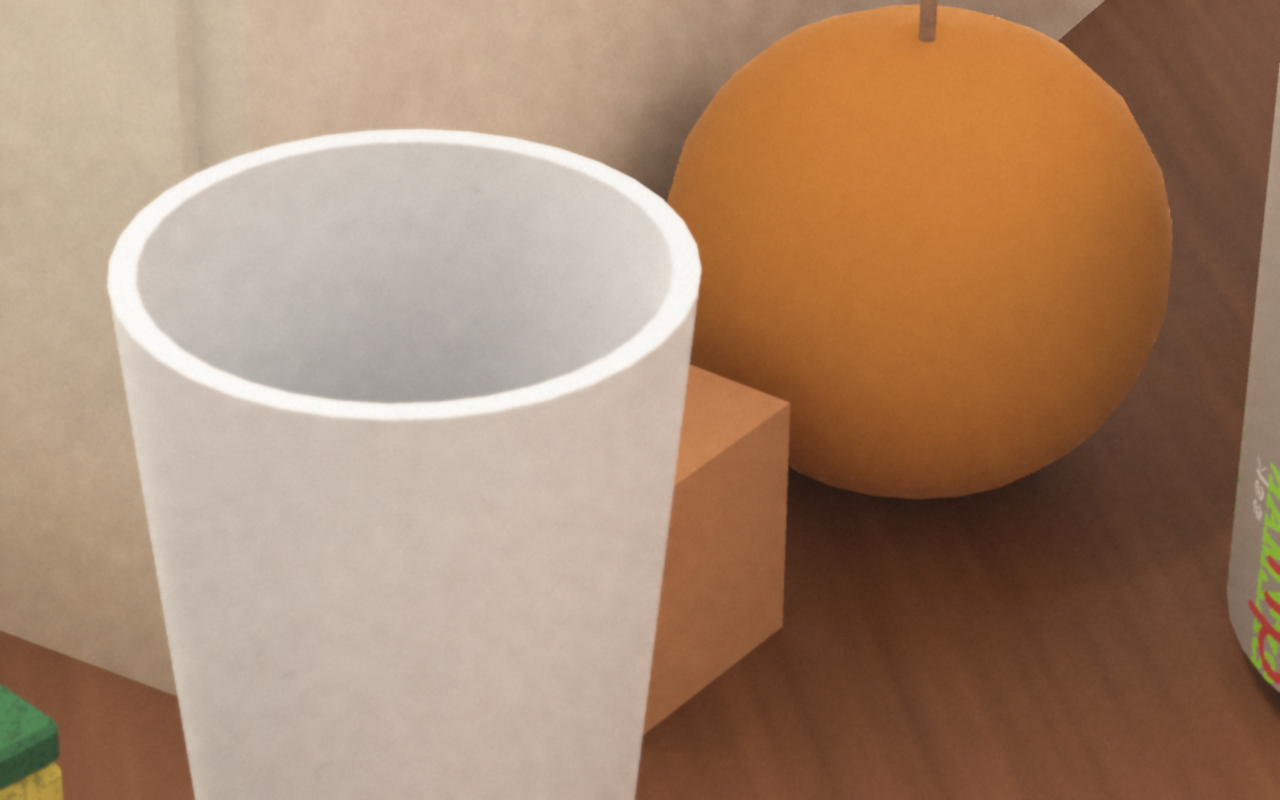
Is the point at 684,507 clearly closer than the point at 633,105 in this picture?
Yes

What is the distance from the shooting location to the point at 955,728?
58.1 cm

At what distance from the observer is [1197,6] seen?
2.565 ft

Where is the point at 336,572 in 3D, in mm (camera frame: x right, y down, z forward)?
(-33, 19, 453)

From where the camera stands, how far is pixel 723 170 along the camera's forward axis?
0.604 m

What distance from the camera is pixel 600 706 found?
0.477 meters

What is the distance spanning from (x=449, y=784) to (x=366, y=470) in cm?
4.6

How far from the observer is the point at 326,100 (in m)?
0.549

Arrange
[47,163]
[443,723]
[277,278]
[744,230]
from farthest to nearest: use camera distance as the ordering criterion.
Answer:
[744,230] → [47,163] → [277,278] → [443,723]

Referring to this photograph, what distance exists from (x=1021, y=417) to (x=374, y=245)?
135mm

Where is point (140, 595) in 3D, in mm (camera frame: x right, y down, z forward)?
(-70, 27, 580)

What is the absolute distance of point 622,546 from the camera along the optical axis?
466 mm

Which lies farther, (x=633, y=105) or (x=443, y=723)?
(x=633, y=105)

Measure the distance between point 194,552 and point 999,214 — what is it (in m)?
0.167

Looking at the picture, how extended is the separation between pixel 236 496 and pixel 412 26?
0.417ft

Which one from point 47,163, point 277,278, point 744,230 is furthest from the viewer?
point 744,230

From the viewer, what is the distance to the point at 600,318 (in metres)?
0.493

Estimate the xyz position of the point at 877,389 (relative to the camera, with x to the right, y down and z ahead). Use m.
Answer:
(0.034, -0.002, 0.595)

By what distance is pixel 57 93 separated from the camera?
54.4 centimetres

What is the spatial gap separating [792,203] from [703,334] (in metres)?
0.027

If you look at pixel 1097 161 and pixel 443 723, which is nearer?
pixel 443 723

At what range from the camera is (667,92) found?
63.5cm
